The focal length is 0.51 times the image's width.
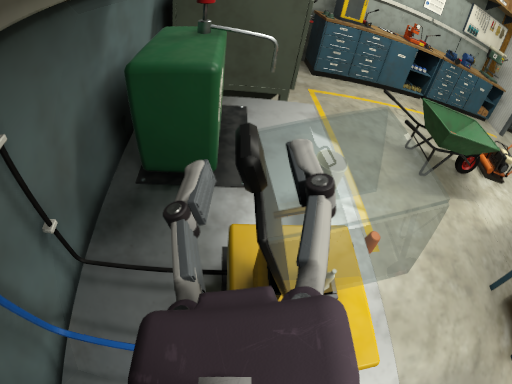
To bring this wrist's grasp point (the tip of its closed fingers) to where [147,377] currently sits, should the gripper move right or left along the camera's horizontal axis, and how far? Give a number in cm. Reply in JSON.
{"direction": "left", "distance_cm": 2.1}

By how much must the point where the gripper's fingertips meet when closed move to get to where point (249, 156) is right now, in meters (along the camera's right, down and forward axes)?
(0.000, -0.012, 0.012)

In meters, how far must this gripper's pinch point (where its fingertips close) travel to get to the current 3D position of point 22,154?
0.39

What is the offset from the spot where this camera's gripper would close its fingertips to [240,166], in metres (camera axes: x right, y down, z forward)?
(-0.005, -0.007, 0.014)

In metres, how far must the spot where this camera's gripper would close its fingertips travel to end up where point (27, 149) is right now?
0.40

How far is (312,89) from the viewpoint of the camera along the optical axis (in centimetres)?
315.8

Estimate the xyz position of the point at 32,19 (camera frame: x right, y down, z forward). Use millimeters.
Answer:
(-340, -262, 233)

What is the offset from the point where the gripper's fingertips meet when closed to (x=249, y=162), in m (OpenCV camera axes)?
(0.000, -0.009, 0.012)

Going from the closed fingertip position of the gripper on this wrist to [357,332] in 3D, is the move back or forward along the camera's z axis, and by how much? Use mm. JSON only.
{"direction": "forward", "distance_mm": 203}

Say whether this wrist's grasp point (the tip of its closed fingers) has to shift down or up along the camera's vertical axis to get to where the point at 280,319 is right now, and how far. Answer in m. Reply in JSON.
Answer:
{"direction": "down", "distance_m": 0.035}

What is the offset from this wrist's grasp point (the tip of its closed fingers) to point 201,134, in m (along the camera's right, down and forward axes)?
(-0.117, -0.120, 0.436)

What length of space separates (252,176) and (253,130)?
0.102 feet

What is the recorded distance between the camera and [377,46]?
3.06 m

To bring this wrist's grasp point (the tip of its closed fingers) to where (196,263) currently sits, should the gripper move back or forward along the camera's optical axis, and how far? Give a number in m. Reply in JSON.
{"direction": "back", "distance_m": 0.037}

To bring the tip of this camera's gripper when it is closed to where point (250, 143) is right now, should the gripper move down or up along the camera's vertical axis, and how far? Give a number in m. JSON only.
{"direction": "up", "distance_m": 0.020}

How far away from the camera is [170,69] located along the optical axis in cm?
44.5

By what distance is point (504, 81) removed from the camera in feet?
11.36

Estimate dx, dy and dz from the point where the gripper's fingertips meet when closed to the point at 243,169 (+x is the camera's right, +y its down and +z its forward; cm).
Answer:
(-0.3, -0.5, 1.4)

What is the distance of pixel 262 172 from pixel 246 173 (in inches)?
0.40

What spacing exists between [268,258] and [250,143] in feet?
0.23
